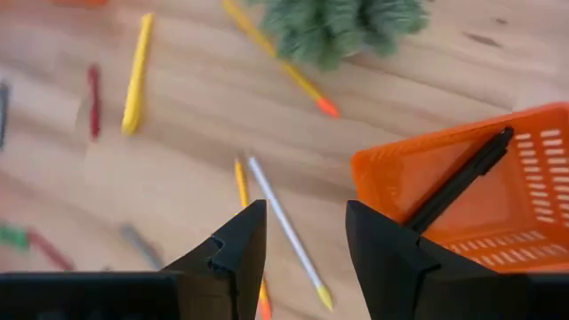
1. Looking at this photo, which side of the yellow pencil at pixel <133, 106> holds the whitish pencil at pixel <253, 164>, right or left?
Right.
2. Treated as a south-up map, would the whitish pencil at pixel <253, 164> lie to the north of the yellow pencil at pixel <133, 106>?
Yes.
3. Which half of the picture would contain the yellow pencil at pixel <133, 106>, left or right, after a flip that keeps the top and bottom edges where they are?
Right.
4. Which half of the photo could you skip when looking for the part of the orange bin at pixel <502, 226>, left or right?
Left.
